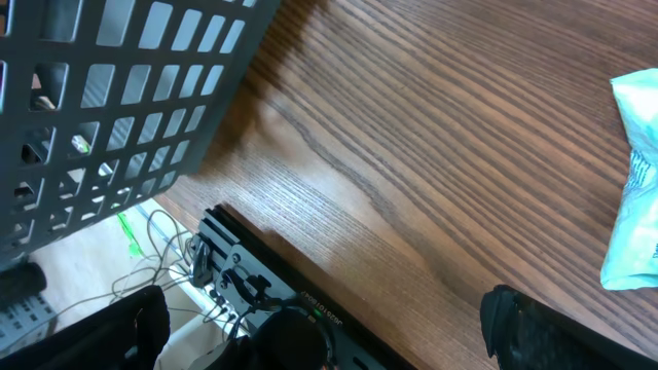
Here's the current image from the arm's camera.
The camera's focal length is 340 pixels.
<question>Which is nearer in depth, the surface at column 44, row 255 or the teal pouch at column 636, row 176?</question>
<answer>teal pouch at column 636, row 176</answer>
